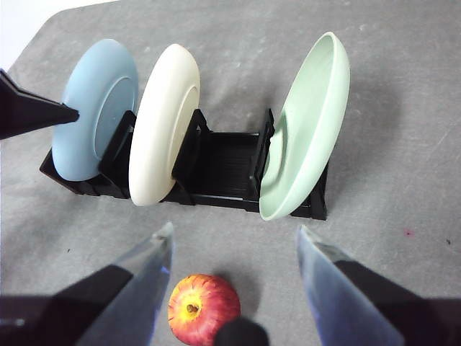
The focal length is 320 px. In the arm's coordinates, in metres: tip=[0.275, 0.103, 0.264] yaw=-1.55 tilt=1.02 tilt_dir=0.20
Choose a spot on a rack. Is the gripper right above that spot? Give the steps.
Rack: at (224, 169)
Where the gripper would land: (302, 337)
Gap right in the image ≈ -0.085 m
Gap up in the image ≈ 0.215 m
Image right, in the arm's axes = (cos(yaw), sin(yaw)) = (cos(-1.55), sin(-1.55)) = (0.021, -1.000)
Image up, in the arm's axes = (-sin(yaw), cos(yaw)) = (1.000, 0.021)
Move = gap right × image right + gap up × image up = -0.085 × (0.021, -1.000) + 0.215 × (1.000, 0.021) = (0.213, 0.090) m
New position = tip + move = (0.275, 0.103) + (0.213, 0.090) = (0.488, 0.193) m
Distance to move = √(0.213² + 0.090²) = 0.231 m
Lined up (within 0.02 m)? 0.231 ≥ 0.02, so no
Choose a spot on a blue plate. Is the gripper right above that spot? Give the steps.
Blue plate: at (97, 108)
Where the gripper would land: (302, 337)
Gap right in the image ≈ -0.202 m
Gap up in the image ≈ 0.232 m
Image right, in the arm's axes = (cos(yaw), sin(yaw)) = (cos(-1.55), sin(-1.55)) = (0.021, -1.000)
Image up, in the arm's axes = (-sin(yaw), cos(yaw)) = (1.000, 0.021)
Move = gap right × image right + gap up × image up = -0.202 × (0.021, -1.000) + 0.232 × (1.000, 0.021) = (0.228, 0.207) m
New position = tip + move = (0.275, 0.103) + (0.228, 0.207) = (0.503, 0.310) m
Distance to move = √(0.228² + 0.207²) = 0.308 m
Lined up (within 0.02 m)? 0.308 ≥ 0.02, so no
